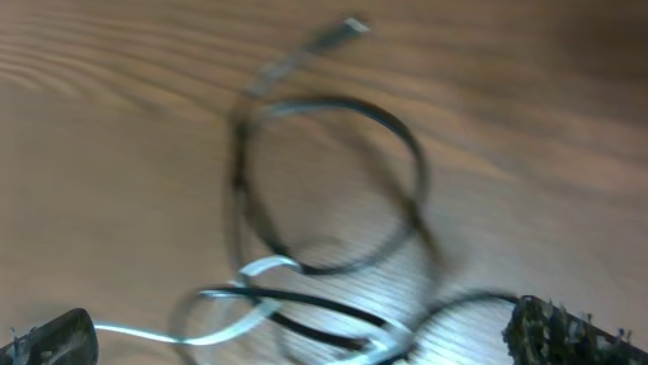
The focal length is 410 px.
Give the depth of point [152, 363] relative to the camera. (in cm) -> approximately 30.9 centimetres
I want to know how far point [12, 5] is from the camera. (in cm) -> approximately 40.2 centimetres
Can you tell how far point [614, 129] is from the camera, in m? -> approximately 0.192 metres
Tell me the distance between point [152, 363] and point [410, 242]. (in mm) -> approximately 227 millimetres
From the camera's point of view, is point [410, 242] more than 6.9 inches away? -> yep
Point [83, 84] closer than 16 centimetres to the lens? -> nope
